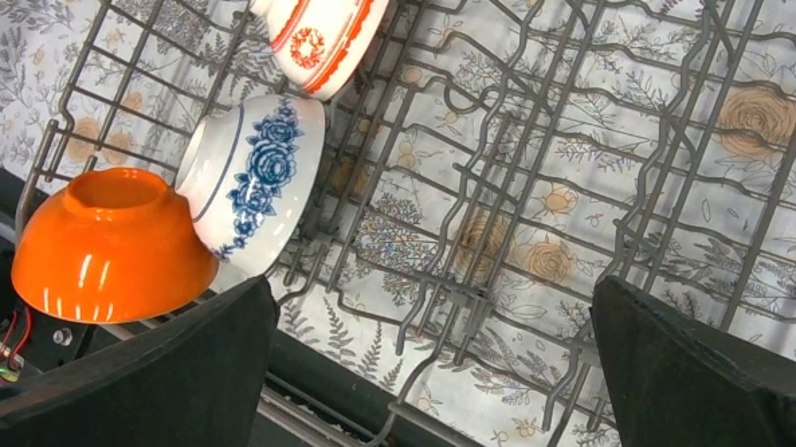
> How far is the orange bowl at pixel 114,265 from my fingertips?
That's about 25.0 cm.
